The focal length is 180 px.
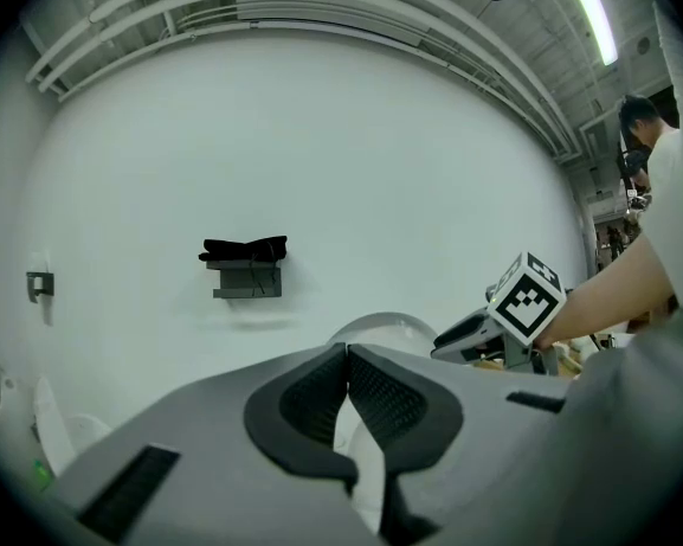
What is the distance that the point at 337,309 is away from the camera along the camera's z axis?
1.711ft

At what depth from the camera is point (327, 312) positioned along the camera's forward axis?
1.688 feet

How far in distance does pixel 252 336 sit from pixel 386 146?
2.696 ft

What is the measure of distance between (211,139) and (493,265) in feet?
4.230

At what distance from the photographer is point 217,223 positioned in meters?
0.457

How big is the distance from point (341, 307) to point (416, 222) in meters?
0.401

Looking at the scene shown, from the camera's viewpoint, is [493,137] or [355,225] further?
[493,137]

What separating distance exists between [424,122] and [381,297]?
88.9 centimetres

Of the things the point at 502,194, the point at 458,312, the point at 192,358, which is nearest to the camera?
the point at 192,358

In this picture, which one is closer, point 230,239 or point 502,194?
point 230,239

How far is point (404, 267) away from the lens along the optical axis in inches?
22.74

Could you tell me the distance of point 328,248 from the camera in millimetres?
526

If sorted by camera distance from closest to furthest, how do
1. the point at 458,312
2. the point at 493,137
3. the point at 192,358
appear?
1. the point at 192,358
2. the point at 458,312
3. the point at 493,137

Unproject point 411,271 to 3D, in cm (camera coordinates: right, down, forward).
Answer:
(23.7, -0.2, 58.3)

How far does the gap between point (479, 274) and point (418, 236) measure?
365mm

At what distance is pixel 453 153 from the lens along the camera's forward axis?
693 millimetres

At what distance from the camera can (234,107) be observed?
1.552 ft

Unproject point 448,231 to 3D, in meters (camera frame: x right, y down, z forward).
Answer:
(0.425, -0.160, 0.634)

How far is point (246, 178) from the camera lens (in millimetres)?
481

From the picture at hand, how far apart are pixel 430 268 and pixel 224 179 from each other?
760 millimetres

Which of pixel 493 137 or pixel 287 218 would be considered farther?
pixel 493 137

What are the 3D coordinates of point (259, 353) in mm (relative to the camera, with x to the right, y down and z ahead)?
(-230, 231, 465)

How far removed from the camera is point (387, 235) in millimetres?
571
